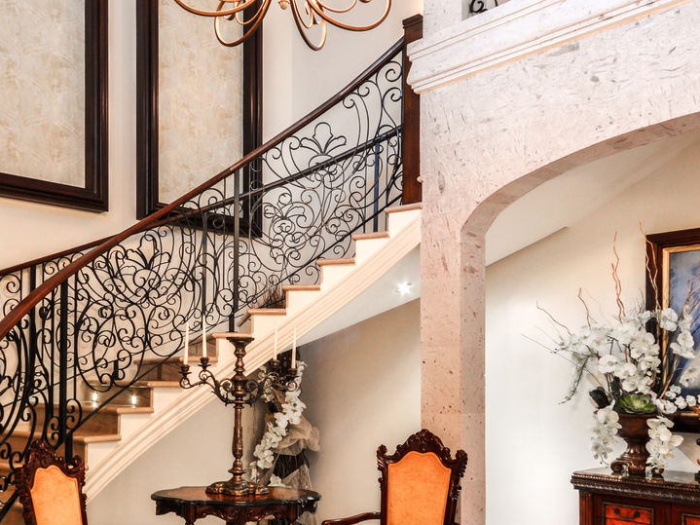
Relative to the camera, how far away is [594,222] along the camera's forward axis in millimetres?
5721

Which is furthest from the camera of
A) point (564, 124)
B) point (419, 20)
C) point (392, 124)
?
point (392, 124)

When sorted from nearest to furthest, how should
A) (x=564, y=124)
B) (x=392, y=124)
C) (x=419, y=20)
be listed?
(x=564, y=124) < (x=419, y=20) < (x=392, y=124)

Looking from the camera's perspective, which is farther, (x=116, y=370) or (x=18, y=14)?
(x=18, y=14)

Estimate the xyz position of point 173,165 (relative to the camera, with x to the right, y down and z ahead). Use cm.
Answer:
(-151, -82, 684)

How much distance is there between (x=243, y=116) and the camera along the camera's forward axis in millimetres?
7516

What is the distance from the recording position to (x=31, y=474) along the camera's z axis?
353 centimetres

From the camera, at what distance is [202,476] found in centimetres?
690

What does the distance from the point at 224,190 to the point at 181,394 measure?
8.75ft

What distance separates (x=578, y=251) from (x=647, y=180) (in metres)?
0.62

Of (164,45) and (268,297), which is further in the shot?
(164,45)

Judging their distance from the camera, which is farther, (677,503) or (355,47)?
(355,47)

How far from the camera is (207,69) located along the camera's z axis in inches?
284

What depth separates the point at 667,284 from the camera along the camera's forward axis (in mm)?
5366

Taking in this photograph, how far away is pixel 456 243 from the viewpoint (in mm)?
4709

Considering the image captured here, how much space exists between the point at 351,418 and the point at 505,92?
11.8 ft

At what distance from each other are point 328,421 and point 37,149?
136 inches

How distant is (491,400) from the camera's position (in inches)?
239

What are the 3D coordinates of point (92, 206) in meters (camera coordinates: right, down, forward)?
(-1.98, -0.42, 6.10)

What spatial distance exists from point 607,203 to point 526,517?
222cm

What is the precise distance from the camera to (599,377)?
534 cm

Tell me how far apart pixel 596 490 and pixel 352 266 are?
190cm

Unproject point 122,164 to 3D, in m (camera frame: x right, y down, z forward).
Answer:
(-1.84, -0.79, 6.42)
